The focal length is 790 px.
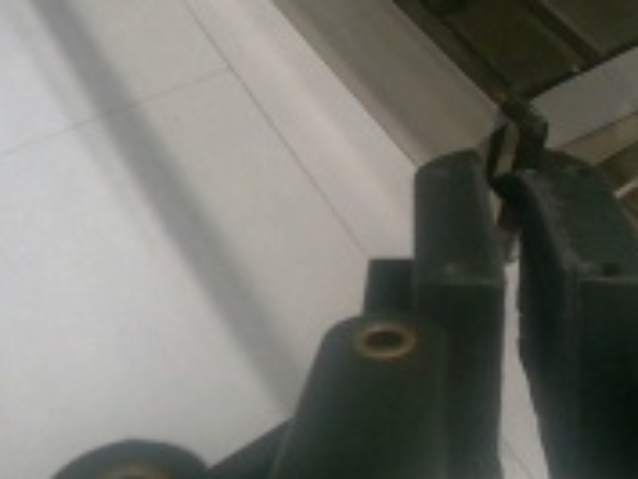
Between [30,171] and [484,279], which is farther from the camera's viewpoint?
[30,171]

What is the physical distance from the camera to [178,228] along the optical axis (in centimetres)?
20.4

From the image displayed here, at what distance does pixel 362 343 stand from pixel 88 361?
0.126m

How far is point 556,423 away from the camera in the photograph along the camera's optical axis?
0.254 ft

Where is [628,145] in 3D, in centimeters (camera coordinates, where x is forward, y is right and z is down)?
(11.1, 4.6, -1.4)

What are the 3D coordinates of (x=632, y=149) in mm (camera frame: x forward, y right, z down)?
(111, 47, -13)

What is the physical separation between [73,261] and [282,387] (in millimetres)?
61

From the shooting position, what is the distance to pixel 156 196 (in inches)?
8.25

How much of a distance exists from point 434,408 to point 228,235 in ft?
0.468

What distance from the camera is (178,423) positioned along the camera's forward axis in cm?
17.6

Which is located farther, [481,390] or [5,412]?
[5,412]

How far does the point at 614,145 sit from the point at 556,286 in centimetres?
3.8

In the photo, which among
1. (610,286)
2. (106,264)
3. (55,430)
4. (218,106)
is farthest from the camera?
(218,106)

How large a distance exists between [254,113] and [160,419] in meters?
0.090

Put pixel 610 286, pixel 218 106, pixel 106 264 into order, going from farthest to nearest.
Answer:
pixel 218 106 → pixel 106 264 → pixel 610 286

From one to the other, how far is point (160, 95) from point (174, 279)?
0.062 meters

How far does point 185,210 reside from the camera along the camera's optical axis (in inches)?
8.15

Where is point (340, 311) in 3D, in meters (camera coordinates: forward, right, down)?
(0.189, 0.006, 0.017)

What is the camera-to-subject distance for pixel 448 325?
75 millimetres

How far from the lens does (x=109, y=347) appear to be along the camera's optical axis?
187 mm

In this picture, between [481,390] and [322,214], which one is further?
[322,214]

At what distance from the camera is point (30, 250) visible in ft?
0.663

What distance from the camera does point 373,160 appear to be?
21.5 cm
